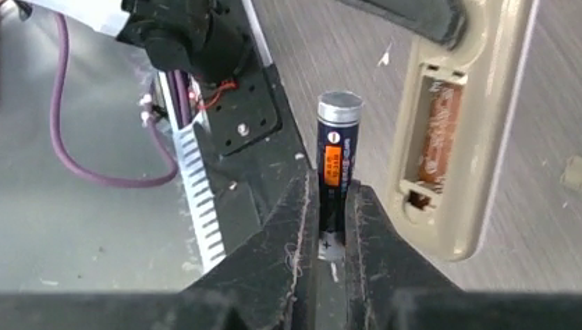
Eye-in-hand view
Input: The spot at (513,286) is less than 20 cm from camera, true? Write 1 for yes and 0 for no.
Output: 0
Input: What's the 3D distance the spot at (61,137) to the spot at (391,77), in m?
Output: 0.398
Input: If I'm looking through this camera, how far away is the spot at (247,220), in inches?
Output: 21.6
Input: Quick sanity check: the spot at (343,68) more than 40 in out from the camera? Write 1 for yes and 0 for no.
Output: 0
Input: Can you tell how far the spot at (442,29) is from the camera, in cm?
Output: 22.2
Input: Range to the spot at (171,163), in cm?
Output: 61.3
